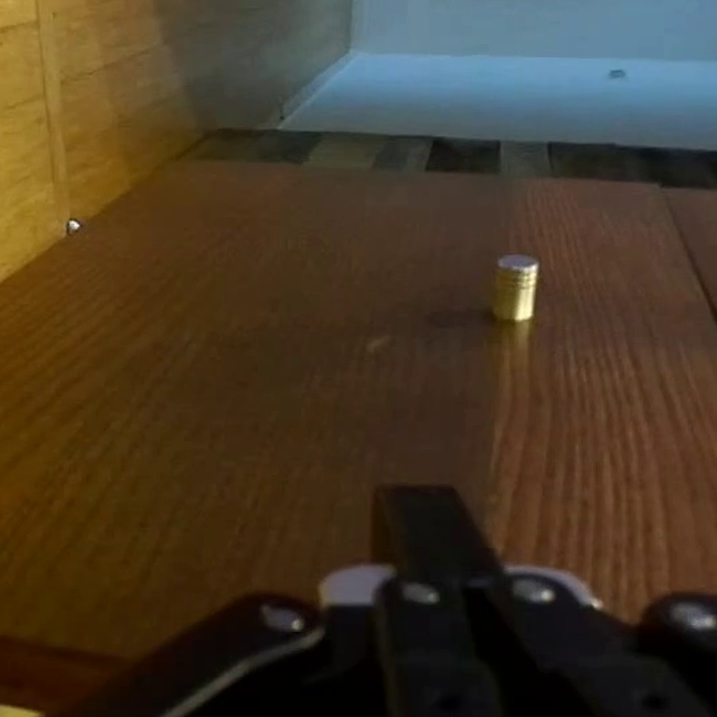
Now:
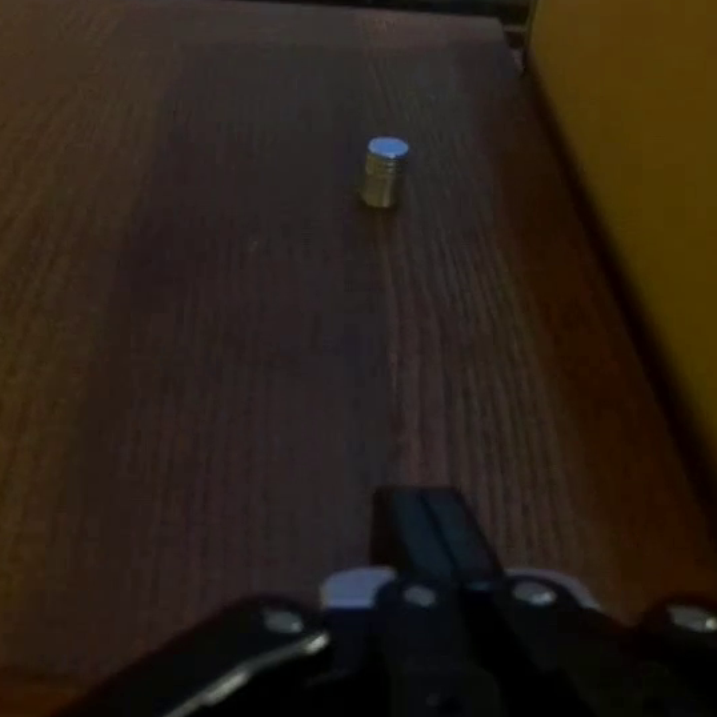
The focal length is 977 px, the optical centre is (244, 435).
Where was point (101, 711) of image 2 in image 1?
on the gripper
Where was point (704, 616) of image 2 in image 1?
on the gripper
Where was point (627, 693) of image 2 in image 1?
on the gripper
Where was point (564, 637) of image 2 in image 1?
on the gripper
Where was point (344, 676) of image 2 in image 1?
on the gripper
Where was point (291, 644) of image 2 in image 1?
on the gripper
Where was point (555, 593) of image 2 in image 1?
on the gripper
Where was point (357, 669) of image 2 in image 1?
on the gripper
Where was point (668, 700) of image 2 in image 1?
on the gripper
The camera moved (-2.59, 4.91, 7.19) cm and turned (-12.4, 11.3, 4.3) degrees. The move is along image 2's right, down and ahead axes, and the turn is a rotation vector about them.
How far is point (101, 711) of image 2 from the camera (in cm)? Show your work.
Match in image 1: it moves with the camera, so can't triangulate
Depth ≈ 10.3 cm
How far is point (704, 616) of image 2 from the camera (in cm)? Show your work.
Match in image 1: it moves with the camera, so can't triangulate
Depth ≈ 11.9 cm
